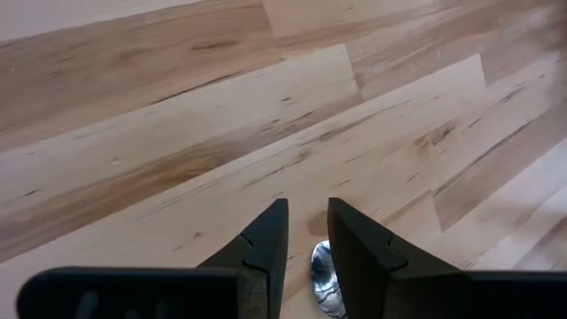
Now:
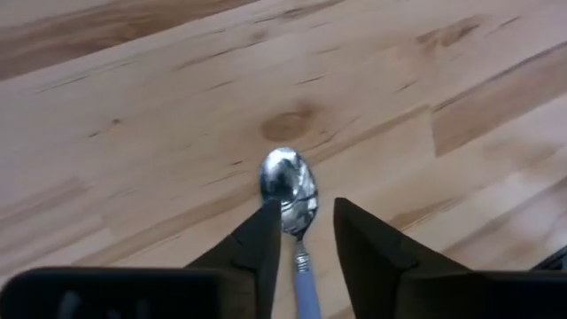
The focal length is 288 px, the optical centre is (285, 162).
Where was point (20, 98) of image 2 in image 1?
[128, 224]
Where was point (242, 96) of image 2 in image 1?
[293, 201]
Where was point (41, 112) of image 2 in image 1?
[141, 234]
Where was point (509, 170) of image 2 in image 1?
[500, 235]
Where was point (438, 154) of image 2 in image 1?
[443, 229]
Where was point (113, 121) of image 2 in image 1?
[196, 235]
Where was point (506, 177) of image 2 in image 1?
[499, 242]
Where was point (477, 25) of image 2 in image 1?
[453, 127]
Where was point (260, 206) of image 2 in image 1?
[309, 294]
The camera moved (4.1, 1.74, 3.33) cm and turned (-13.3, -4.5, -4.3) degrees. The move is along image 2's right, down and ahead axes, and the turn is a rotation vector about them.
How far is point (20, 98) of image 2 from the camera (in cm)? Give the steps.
In image 1: (128, 224)
Lens distortion: small
Corrected for the turn = (128, 224) rotated by (13.3, 4.5, 4.3) degrees = (157, 145)
Shift in x = 157 - 20 = 137 px
Pixels from centre = 157 - 285 = -128 px
Depth = (focal length * move right - pixels from centre * move ahead) / shift = (288 * 4.1 - (-128) * 3.33) / 137 = (1180.8 - (-426.24)) / 137 = 1607.04 / 137 = 11.7 cm
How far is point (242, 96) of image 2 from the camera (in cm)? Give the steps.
In image 1: (293, 201)
Lens distortion: small
Corrected for the turn = (293, 201) rotated by (13.3, 4.5, 4.3) degrees = (315, 135)
Shift in x = 315 - 242 = 73 px
Pixels from centre = 315 - 285 = 30 px
Depth = (focal length * move right - pixels from centre * move ahead) / shift = (288 * 4.1 - 30 * 3.33) / 73 = (1180.8 - 99.9) / 73 = 1080.9 / 73 = 14.8 cm
